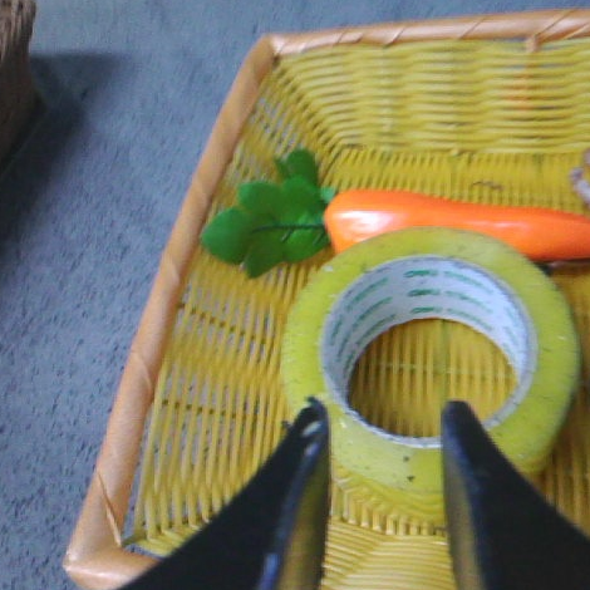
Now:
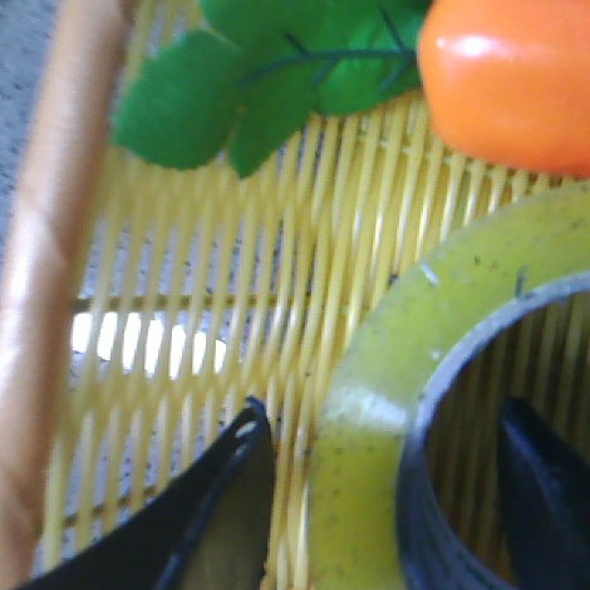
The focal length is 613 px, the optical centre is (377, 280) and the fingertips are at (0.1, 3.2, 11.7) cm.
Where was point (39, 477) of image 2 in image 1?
[157, 372]
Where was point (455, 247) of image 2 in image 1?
[337, 260]
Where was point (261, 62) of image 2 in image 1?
[260, 225]
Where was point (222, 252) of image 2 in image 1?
[240, 309]
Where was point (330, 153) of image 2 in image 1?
[292, 279]
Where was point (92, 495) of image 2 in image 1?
[175, 394]
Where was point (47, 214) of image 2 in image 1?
[174, 262]
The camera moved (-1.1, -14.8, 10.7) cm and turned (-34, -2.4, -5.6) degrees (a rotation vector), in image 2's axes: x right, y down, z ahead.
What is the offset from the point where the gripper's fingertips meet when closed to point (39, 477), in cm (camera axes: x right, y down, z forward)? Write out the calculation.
Match in image 1: (157, 372)
Lens distortion: small
Corrected for the turn = (157, 372) rotated by (34, 2.4, 5.6) degrees = (175, -34)
Parallax in y = -34 - 477 = -511 px
Pixels from centre = -34 - 280 = -314 px
Depth = (focal length · move down - pixels from centre · move ahead) / parallax = (613 · (-14.8) - (-314) · 10.7) / (-511) = (-9072.4 - (-3359.8)) / (-511) = -5712.6 / (-511) = 11.2 cm
Right of the camera = (x - centre x) · depth / focal length = (39 - 377) · 11.2 / 613 = -6.2 cm
Down from the camera = (y - centre y) · depth / focal length = (477 - 280) · 11.2 / 613 = 3.6 cm
Offset = (right, down, depth) - fingertips = (-6.2, 3.6, 11.2) - (0.1, 3.2, 11.7) = (-6.3, 0.4, -0.5) cm
If I closed now, would that point be between the fingertips? no
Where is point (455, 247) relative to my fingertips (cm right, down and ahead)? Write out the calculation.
Match in image 1: (337, 260)
Lens distortion: small
Corrected for the turn = (337, 260) rotated by (34, 2.4, 5.6) degrees = (381, -166)
Parallax in y = -166 - 247 = -413 px
Pixels from centre = -166 - 280 = -446 px
Depth = (focal length · move down - pixels from centre · move ahead) / parallax = (613 · (-14.8) - (-446) · 10.7) / (-413) = (-9072.4 - (-4772.2)) / (-413) = -4300.2 / (-413) = 10.4 cm
Right of the camera = (x - centre x) · depth / focal length = (455 - 377) · 10.4 / 613 = 1.3 cm
Down from the camera = (y - centre y) · depth / focal length = (247 - 280) · 10.4 / 613 = -0.6 cm
Offset = (right, down, depth) - fingertips = (1.3, -0.6, 10.4) - (0.1, 3.2, 11.7) = (1.2, -3.8, -1.3) cm
If I closed now, would that point be between the fingertips? no
